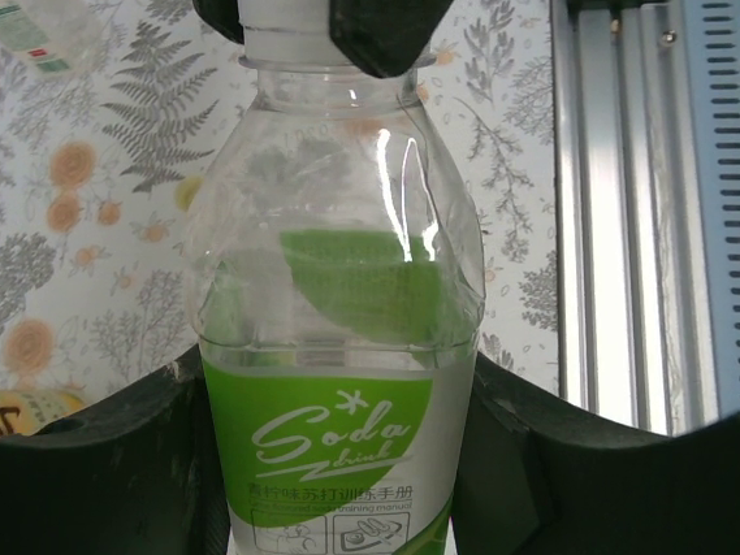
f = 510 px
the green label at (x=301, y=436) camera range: 4 inches
